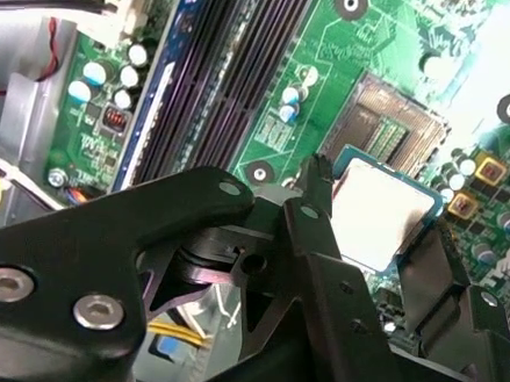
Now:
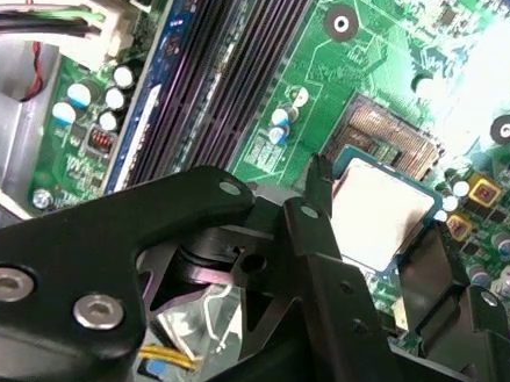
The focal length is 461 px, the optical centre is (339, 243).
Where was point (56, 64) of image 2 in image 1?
[72, 42]
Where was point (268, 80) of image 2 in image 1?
[279, 59]
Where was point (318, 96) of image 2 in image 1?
[328, 75]
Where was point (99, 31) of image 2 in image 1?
[115, 9]
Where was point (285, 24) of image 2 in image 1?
[295, 4]
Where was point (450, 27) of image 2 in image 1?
[458, 5]
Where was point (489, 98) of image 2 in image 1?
[497, 79]
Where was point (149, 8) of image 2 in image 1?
out of view
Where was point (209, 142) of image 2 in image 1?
[221, 120]
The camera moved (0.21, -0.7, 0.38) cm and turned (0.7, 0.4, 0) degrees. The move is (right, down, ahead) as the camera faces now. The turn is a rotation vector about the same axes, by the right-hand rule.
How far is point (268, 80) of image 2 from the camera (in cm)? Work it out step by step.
Match in image 1: (279, 59)
Lens distortion: small
With the camera's turn undone = (279, 59) rotated by (-0.7, -0.4, 0) degrees = (276, 65)
Disparity in y = 65 − 80 = -15 px
Pixels from centre = 65 − 243 = -178 px
Depth = (focal length × move down − pixels from centre × move ahead) / disparity = (461 × (-0.7) − (-178) × 0.38) / (-15) = (-322.7 − (-67.64)) / (-15) = -255.06 / (-15) = 17.0 cm
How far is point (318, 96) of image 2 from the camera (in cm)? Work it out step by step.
Match in image 1: (328, 75)
Lens distortion: small
With the camera's turn undone = (328, 75) rotated by (-0.7, -0.4, 0) degrees = (325, 81)
Disparity in y = 81 − 96 = -15 px
Pixels from centre = 81 − 243 = -162 px
Depth = (focal length × move down − pixels from centre × move ahead) / disparity = (461 × (-0.7) − (-162) × 0.38) / (-15) = (-322.7 − (-61.56)) / (-15) = -261.14 / (-15) = 17.4 cm
